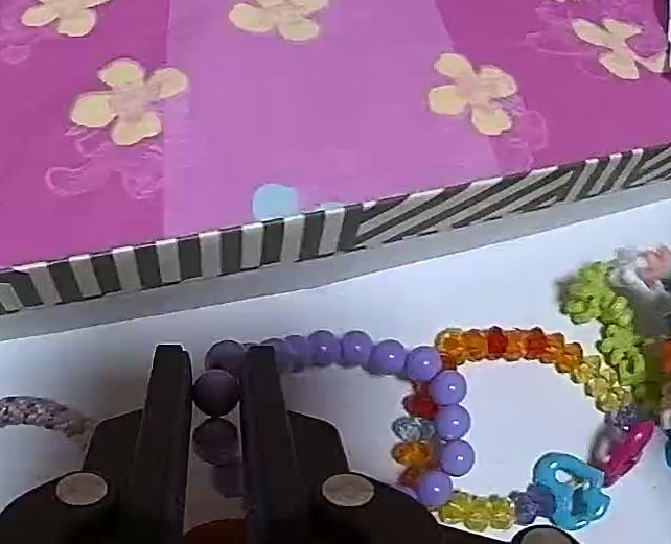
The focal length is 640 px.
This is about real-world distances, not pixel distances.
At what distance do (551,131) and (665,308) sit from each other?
8.3 centimetres

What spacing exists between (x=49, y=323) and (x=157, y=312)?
2.9cm

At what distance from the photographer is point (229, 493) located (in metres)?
0.154

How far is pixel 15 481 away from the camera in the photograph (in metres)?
0.143

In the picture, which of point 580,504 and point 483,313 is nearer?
point 580,504

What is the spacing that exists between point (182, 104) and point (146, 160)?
0.087 feet

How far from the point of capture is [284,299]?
180 mm

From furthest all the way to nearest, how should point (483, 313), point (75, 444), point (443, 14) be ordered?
point (443, 14), point (483, 313), point (75, 444)

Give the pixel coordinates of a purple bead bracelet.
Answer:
(453, 387)

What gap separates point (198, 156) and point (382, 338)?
0.275ft

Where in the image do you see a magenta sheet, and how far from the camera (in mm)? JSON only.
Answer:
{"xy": [29, 0], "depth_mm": 225}

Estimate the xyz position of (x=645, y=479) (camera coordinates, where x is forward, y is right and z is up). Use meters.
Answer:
(0.173, 0.096, -0.064)

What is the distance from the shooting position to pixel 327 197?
20.4cm

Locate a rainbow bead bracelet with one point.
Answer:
[524,344]

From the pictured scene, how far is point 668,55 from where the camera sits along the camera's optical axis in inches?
10.66

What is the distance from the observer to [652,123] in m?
0.250

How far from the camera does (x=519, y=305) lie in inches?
7.59

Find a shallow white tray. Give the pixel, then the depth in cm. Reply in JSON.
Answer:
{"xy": [480, 232], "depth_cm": 18.9}

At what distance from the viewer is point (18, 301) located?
144 mm

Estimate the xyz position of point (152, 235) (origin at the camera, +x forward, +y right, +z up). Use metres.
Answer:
(0.187, -0.055, 0.011)

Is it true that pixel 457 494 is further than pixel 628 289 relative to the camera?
No
